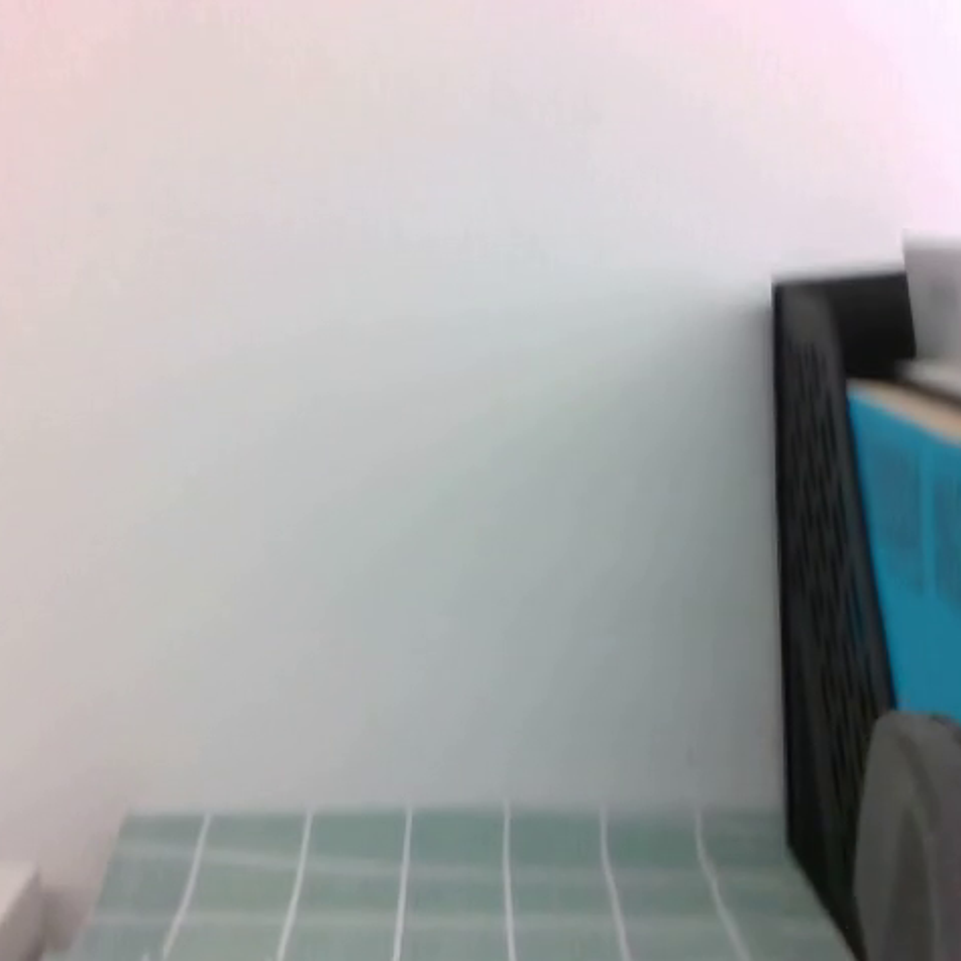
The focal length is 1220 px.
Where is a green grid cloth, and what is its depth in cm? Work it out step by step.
Position in the image: (406, 885)
Edge pixels: (103, 885), (806, 885)
Apparent span = 806 − 103 = 703 px
True span ≈ 32.7 cm
Distance = focal length × true span / apparent span = 1220 × 32.7 / 703 = 56.7 cm
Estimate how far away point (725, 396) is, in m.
0.586
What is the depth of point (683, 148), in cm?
55.6
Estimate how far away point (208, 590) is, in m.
0.600
